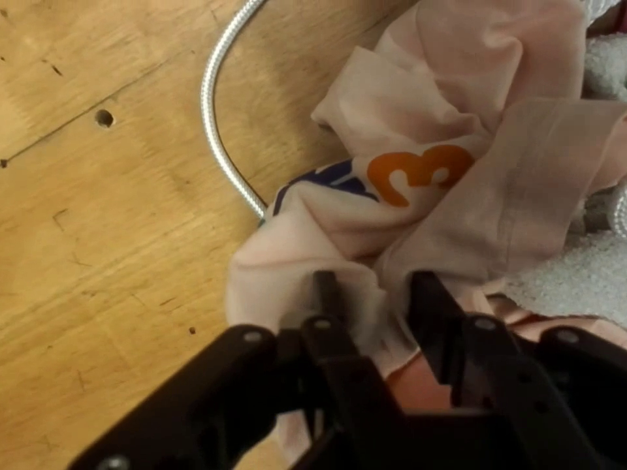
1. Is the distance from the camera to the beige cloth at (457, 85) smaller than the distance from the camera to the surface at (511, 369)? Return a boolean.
False
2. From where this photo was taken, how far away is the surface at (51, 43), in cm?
Approximately 24.4 cm
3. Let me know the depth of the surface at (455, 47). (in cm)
Approximately 20.0 cm
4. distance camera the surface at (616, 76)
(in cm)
Approximately 18.5 cm
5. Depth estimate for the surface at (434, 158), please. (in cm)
Approximately 18.4 cm
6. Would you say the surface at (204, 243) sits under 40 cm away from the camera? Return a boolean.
True
